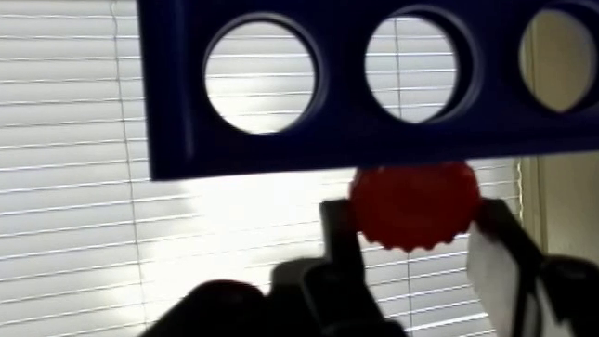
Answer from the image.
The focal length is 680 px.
How wide is the red disc, so I know how far to open the claw? Use cm. Round it. 2 cm
How far away from the viewer does the red disc sit? Use cm. Round it. 16 cm
how long the red disc is? Use cm. Round it. 3 cm
